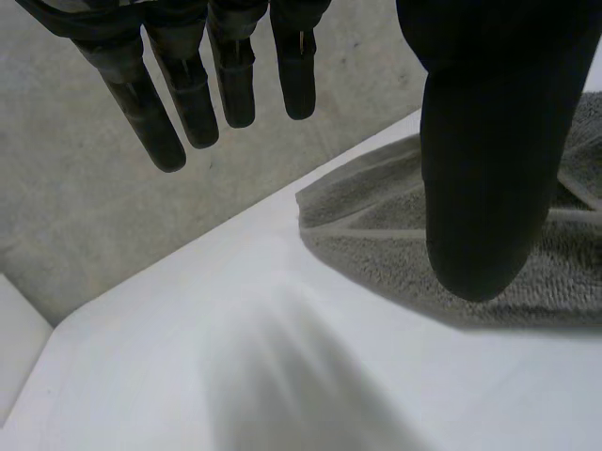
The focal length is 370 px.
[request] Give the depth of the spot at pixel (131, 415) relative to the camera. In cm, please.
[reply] It's 30.3 centimeters away.
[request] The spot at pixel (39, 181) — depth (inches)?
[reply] 21.7 inches.
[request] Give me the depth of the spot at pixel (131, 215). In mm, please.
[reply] Roughly 608 millimeters from the viewpoint.
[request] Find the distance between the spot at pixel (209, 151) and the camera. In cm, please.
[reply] It's about 63.2 centimeters away.
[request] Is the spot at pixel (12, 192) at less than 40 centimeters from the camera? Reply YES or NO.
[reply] NO
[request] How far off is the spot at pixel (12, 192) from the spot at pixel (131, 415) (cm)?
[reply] 42.9 centimeters
